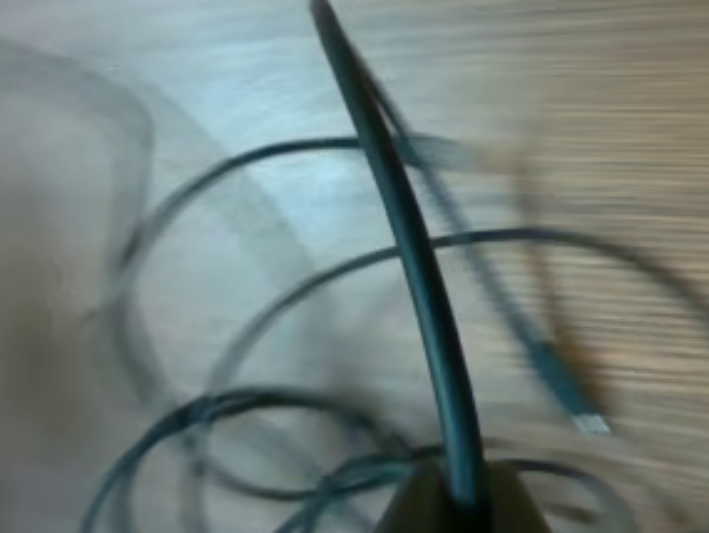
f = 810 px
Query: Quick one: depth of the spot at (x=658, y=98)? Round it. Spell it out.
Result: Twenty-three centimetres.
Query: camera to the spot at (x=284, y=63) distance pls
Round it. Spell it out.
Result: Thirty centimetres.
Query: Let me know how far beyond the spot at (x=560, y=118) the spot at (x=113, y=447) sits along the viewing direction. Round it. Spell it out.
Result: Ten centimetres.
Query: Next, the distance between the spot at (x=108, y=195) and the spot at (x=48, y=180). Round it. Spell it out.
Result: Four centimetres.
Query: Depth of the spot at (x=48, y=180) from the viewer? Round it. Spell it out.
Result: Thirty-six centimetres.
